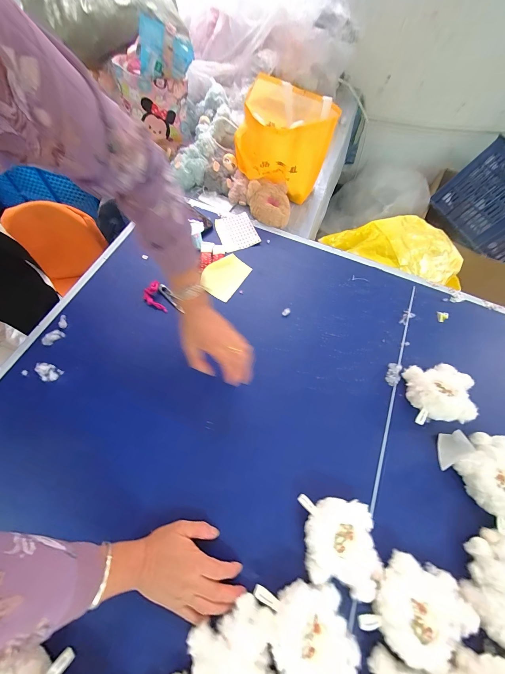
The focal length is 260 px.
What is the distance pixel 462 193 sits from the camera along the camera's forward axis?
1.06 meters

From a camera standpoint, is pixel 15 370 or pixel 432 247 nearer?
pixel 15 370

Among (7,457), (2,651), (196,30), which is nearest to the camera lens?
(2,651)

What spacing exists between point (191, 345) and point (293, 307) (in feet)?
0.95

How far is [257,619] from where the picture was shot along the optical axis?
36.0 cm

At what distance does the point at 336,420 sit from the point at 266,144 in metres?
0.68

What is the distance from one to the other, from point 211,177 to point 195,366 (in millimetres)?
603

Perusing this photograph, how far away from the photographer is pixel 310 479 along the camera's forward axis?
1.536ft

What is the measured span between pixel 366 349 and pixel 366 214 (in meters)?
0.93

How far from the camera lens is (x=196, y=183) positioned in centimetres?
77.1

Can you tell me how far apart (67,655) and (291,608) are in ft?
0.97

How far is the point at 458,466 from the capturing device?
1.504ft

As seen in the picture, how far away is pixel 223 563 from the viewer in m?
0.39

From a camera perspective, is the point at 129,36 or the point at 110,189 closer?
the point at 110,189

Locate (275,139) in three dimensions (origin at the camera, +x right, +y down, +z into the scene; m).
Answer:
(0.056, -0.480, 0.628)

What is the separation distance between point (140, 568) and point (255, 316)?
48.0cm

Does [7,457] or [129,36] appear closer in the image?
[7,457]

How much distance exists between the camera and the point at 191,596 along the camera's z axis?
36.5 centimetres

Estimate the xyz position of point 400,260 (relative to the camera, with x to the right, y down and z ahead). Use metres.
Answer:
(0.439, -0.227, 0.766)

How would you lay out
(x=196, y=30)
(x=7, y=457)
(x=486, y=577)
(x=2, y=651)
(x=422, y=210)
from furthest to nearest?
(x=422, y=210) > (x=196, y=30) > (x=7, y=457) > (x=486, y=577) > (x=2, y=651)

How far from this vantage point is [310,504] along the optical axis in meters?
0.42

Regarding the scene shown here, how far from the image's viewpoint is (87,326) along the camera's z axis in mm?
582

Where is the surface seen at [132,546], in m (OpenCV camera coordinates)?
(-0.173, 0.302, 0.372)
